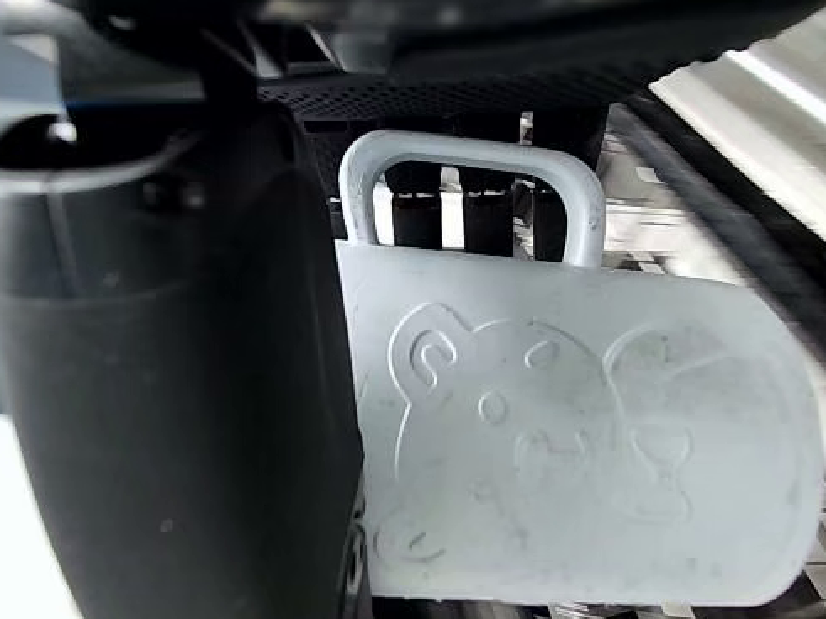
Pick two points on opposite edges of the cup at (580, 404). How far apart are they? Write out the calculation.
Actual size ≈ 8.4 cm
Opposite edges: (579, 603), (583, 162)
Size in the image = √((583 − 579)² + (603 − 162)²) = 441 px
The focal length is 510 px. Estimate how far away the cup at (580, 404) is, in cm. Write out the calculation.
Depth = focal length × actual size ÷ size in the image = 510 × 8.4 ÷ 441 = 9.7 cm
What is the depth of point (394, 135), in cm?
10.3
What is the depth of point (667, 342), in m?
0.10
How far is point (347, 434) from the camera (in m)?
0.07
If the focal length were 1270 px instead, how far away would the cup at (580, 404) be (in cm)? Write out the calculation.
Depth = focal length × actual size ÷ size in the image = 1270 × 8.4 ÷ 441 = 24.2 cm
